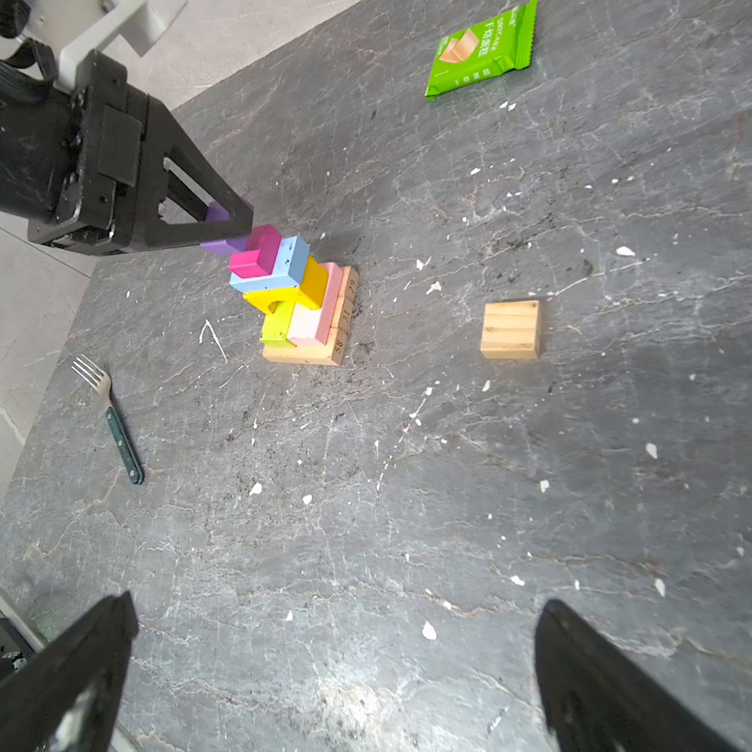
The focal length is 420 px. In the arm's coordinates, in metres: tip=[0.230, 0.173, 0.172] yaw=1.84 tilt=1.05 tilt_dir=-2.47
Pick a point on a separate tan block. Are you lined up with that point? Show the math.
Separate tan block: pixel (511, 319)
Spot straight below the gripper: (502, 604)
Error right in the picture ≈ 0.034 m
Error up in the picture ≈ 0.139 m
Picture right, in the arm's axes = (cos(yaw), sin(yaw)) = (cos(1.84), sin(1.84)) = (-0.266, 0.964)
Picture up, in the arm's axes = (-sin(yaw), cos(yaw)) = (-0.964, -0.266)
Move = error right × picture right + error up × picture up = 0.034 × (-0.266, 0.964) + 0.139 × (-0.964, -0.266) = (-0.143, -0.004) m
Target = tip + move = (0.230, 0.173) + (-0.143, -0.004) = (0.087, 0.169) m
Distance to move = √((-0.143)² + (-0.004)²) = 0.143 m
Lined up (within 0.02 m)? 0.143 ≥ 0.02, so no
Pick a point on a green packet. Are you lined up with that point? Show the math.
Green packet: pixel (490, 48)
Spot straight below the gripper: (502, 604)
Error right in the picture ≈ 0.061 m (measured in the arm's xy plane; from this camera angle, the point appears left of the landing spot)
Error up in the picture ≈ 0.356 m
Picture right, in the arm's axes = (cos(yaw), sin(yaw)) = (cos(1.84), sin(1.84)) = (-0.266, 0.964)
Picture up, in the arm's axes = (-sin(yaw), cos(yaw)) = (-0.964, -0.266)
Move = error right × picture right + error up × picture up = 0.061 × (-0.266, 0.964) + 0.356 × (-0.964, -0.266) = (-0.359, -0.036) m
Target = tip + move = (0.230, 0.173) + (-0.359, -0.036) = (-0.129, 0.137) m
Distance to move = √((-0.359)² + (-0.036)²) = 0.361 m
Lined up (within 0.02 m)? 0.361 ≥ 0.02, so no
